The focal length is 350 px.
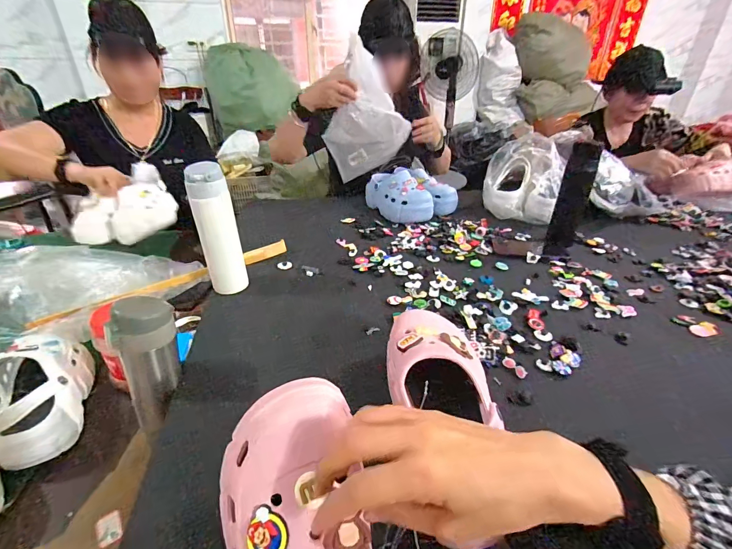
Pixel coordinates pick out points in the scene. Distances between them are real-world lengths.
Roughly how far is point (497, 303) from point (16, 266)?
93.3cm

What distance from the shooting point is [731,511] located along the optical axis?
219mm

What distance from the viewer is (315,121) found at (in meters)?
1.025

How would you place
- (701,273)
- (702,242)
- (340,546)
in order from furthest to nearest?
(702,242), (701,273), (340,546)

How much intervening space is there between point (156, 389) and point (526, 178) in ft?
3.271

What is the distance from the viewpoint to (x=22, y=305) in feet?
2.056

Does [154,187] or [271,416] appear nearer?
[271,416]

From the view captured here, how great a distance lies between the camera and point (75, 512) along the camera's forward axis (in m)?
0.425

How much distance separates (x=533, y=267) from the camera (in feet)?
2.455

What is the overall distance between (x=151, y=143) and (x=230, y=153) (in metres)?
1.509

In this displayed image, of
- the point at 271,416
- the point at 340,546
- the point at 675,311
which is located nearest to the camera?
the point at 340,546

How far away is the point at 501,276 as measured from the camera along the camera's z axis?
0.717 metres

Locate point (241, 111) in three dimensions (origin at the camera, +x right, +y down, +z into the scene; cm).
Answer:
(-89.2, -116.5, 253.7)

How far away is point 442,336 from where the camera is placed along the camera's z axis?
41.8 centimetres

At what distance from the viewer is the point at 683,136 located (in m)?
1.239

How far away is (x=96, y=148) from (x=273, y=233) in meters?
0.684

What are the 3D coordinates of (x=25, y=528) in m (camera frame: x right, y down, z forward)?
(-0.389, 0.290, 0.405)

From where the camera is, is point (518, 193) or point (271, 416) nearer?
point (271, 416)

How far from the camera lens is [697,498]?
0.725 ft

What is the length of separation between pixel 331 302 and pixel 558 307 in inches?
15.97

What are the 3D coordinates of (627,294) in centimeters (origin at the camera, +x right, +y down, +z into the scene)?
(49.1, 3.8, 66.6)

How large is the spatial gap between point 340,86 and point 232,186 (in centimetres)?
193.0

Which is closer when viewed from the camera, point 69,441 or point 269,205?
point 69,441
